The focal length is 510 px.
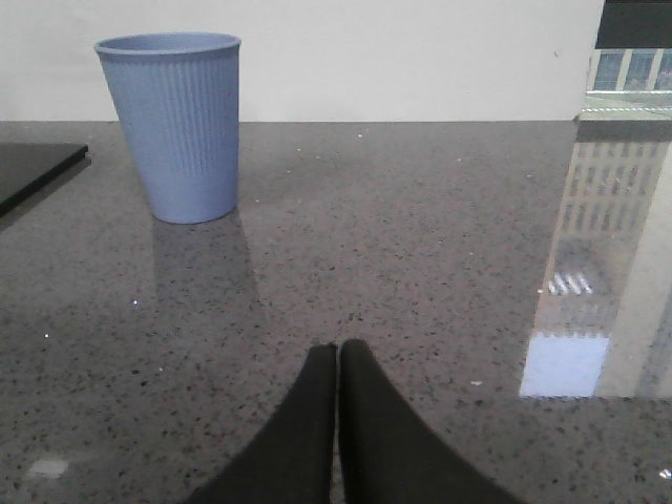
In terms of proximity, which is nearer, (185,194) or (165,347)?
(165,347)

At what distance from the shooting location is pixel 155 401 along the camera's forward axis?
19.7cm

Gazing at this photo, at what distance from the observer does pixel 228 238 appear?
0.313m

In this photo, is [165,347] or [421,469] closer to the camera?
[421,469]

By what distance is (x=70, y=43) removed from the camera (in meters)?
0.521

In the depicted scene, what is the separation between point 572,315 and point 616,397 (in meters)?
0.053

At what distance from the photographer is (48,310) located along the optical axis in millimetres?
249

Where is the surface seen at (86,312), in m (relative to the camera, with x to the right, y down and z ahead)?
(-0.121, 0.034, 0.248)

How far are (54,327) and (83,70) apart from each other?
0.388 m

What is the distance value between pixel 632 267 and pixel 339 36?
35.4 cm

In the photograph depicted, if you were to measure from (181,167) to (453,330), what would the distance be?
0.183 m

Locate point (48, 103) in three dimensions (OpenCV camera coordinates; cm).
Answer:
(-30.8, -14.5, 54.8)

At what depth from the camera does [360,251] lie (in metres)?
0.300

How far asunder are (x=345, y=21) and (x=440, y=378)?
40.5 cm

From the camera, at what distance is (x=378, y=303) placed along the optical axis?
0.829ft

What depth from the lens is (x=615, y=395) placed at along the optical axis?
20.0cm

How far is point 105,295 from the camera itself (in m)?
0.260

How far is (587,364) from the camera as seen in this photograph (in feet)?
0.705

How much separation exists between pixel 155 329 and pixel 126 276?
0.177ft

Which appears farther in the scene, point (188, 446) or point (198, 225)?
point (198, 225)

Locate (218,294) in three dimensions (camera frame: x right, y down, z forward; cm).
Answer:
(-6.1, 2.7, 26.0)

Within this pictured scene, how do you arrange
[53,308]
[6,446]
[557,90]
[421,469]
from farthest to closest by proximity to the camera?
[557,90] > [53,308] > [6,446] > [421,469]

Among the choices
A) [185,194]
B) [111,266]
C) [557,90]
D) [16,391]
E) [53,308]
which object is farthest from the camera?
[557,90]
